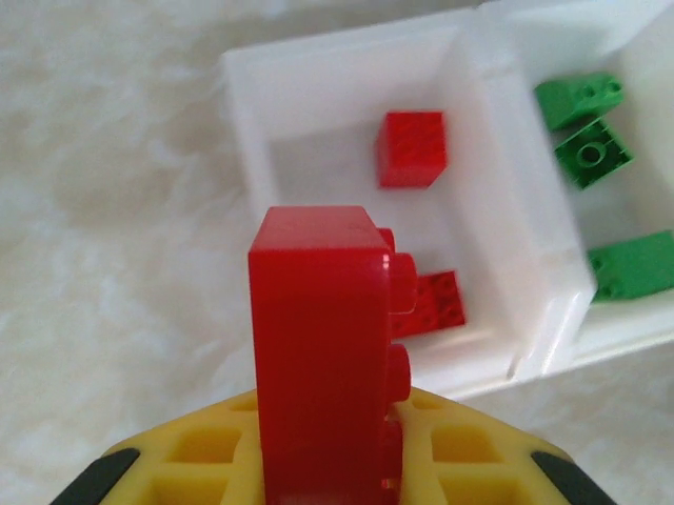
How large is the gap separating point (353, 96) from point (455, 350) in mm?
146

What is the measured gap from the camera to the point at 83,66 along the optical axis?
0.262 m

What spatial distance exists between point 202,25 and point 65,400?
0.804 feet

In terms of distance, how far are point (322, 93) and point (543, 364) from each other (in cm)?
17.8

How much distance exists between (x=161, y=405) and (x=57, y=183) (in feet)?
0.484

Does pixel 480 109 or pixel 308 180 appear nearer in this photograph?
pixel 480 109

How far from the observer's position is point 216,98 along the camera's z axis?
0.263 metres

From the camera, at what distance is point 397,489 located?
0.222ft

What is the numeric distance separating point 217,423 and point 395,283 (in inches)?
1.60

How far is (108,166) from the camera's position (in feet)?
0.827

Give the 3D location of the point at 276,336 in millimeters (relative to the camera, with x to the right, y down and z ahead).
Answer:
(-8, 11, 59)

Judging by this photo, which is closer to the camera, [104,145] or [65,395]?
[65,395]

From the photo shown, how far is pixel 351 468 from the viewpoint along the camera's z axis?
0.066 m

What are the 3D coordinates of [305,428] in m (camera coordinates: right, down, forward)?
(-0.004, 0.027, 0.063)

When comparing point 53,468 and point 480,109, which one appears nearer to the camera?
point 480,109

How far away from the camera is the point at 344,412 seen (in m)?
0.063

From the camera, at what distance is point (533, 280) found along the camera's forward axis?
0.584 ft

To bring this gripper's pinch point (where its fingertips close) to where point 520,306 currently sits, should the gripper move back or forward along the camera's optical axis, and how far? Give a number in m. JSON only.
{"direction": "forward", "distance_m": 0.098}

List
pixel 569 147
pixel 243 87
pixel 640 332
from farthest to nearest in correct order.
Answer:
1. pixel 569 147
2. pixel 640 332
3. pixel 243 87

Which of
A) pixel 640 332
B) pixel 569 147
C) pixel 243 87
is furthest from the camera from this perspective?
pixel 569 147

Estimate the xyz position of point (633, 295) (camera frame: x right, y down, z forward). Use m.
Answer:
(0.162, 0.021, 0.219)

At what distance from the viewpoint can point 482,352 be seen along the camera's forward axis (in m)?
0.204

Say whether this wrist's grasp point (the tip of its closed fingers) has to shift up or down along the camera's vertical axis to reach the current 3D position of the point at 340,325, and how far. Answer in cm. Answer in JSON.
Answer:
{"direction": "up", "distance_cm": 2.4}

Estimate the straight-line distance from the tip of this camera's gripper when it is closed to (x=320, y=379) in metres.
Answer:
0.036

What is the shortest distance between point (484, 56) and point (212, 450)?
195 millimetres

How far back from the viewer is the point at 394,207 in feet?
0.833

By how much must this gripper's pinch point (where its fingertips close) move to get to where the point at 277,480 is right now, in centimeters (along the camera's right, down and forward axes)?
(-0.9, 0.2, -2.8)
